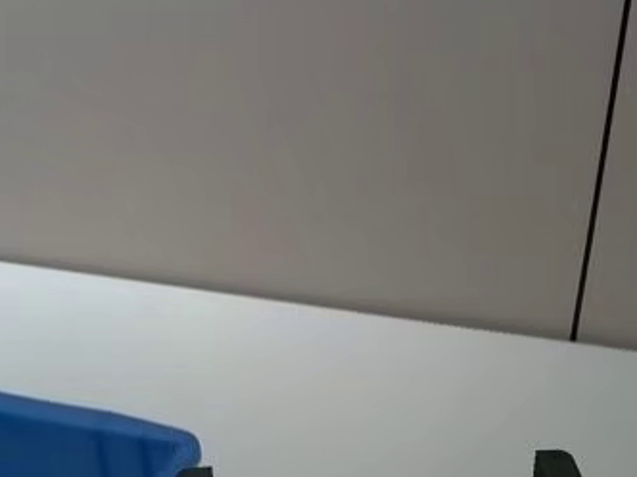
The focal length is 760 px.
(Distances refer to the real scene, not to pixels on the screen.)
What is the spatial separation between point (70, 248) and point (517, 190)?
15.07 inches

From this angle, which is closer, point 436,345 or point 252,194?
point 436,345

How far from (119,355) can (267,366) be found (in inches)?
4.26

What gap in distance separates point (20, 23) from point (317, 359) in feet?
1.117

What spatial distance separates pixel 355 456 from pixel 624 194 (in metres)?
0.254

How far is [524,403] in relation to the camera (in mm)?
488

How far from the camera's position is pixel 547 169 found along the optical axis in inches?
20.38

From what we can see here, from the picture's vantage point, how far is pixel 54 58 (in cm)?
59.6

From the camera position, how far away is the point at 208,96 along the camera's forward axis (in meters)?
0.572

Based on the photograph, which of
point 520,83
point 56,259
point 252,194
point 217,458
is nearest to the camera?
point 217,458

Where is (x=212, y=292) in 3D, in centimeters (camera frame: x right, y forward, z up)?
(-8.9, 63.8, -4.6)

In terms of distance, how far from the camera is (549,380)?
510mm

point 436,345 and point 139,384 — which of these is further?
point 436,345

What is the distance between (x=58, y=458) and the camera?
37.0 centimetres

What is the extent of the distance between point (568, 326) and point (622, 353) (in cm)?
4.3

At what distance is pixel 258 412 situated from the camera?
484 millimetres

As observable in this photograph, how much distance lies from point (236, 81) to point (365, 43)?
0.100 m

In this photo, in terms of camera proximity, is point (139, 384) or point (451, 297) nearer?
point (139, 384)

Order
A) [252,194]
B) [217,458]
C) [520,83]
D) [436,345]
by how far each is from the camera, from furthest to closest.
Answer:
[252,194] → [436,345] → [520,83] → [217,458]

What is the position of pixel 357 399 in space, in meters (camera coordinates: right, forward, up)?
(0.026, 0.495, -0.107)

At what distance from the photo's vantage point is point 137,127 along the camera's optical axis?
1.967 feet

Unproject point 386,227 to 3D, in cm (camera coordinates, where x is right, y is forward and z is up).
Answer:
(5.2, 57.1, 0.8)

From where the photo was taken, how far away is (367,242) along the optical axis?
1.907 feet
